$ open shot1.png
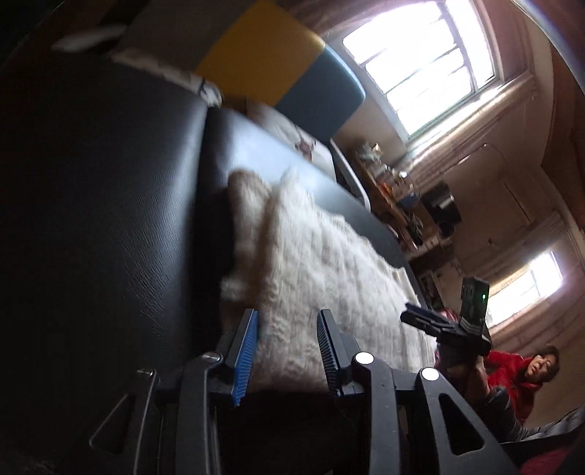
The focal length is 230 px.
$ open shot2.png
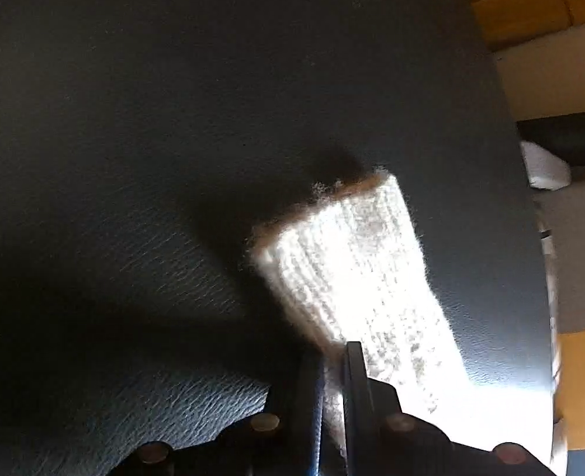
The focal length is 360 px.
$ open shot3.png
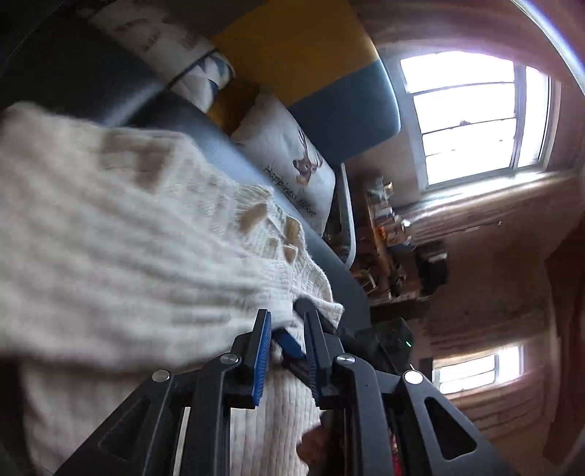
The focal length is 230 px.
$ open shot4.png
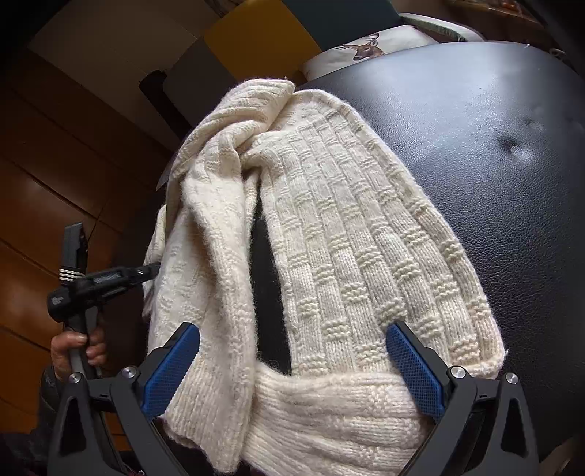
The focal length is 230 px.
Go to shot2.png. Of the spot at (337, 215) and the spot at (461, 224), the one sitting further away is the spot at (461, 224).
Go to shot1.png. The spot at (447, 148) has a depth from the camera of 134.7 cm.
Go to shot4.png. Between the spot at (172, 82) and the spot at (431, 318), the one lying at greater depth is the spot at (172, 82).
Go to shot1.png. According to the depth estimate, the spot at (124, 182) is 15.0 cm from the camera.
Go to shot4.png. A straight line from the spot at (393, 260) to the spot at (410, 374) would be 7.1 cm long.
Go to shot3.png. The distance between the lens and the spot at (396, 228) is 139.0 cm.
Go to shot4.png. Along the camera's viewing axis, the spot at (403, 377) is 8.7 cm out.
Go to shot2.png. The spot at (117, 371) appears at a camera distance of 9.0 cm.
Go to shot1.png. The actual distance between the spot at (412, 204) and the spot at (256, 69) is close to 196.7 cm.
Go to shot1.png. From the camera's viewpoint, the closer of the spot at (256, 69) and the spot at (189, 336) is the spot at (189, 336).
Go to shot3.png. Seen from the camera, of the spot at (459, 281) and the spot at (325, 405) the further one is the spot at (459, 281).
